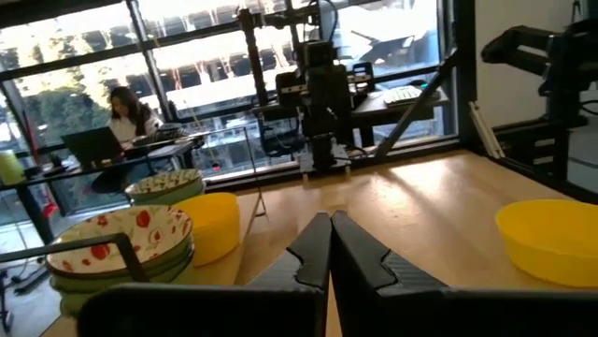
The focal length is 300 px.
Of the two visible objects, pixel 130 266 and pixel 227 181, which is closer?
pixel 130 266

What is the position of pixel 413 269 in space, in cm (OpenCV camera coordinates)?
(2.4, 2.1, 6.5)

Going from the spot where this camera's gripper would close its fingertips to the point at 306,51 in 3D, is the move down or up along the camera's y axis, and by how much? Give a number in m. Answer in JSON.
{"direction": "up", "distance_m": 0.241}

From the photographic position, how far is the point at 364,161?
75.0 centimetres

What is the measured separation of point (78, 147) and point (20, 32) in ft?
5.927

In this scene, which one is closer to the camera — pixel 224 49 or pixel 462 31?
pixel 462 31

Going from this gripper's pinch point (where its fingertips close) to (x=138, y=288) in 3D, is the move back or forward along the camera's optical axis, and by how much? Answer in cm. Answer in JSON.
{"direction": "back", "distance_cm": 7.5}

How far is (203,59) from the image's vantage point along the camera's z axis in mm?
2986

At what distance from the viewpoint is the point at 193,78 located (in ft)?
9.936

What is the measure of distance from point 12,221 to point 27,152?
27.67 inches

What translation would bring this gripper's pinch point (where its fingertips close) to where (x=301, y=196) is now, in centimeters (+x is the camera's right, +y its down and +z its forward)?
(-1.1, 3.4, 55.4)

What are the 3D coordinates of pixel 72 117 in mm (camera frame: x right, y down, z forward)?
(-2341, -552, 3054)

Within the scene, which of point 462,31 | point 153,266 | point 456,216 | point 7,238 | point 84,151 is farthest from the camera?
point 7,238

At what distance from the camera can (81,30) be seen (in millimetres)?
2858

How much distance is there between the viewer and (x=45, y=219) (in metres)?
2.472

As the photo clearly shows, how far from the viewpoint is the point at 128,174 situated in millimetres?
2154

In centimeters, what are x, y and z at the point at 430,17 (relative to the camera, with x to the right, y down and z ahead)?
(123.1, -147.8, 287.7)

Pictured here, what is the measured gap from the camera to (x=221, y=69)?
301.7 cm

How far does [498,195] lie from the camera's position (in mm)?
503

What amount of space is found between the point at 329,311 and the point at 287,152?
259.2 cm

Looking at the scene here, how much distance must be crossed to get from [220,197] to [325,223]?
0.381 meters

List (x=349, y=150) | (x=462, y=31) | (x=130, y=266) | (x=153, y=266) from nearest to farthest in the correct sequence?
(x=130, y=266) < (x=153, y=266) < (x=462, y=31) < (x=349, y=150)

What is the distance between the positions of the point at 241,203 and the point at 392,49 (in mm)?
2882

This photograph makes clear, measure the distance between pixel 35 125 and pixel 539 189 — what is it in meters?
4.052

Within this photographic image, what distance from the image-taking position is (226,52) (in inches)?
117.17

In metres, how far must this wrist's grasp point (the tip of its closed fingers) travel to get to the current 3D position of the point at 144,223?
0.303

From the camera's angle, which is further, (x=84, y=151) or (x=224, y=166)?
(x=224, y=166)
